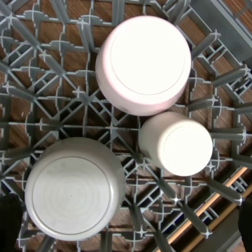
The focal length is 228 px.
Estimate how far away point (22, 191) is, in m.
0.311
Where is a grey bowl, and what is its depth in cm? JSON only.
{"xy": [75, 198], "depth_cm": 23.5}
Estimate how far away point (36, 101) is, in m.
0.310
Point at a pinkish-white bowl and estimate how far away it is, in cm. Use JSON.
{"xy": [144, 64], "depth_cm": 24.3}
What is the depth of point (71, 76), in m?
0.317
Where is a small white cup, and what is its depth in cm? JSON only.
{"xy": [176, 143], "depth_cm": 22.4}
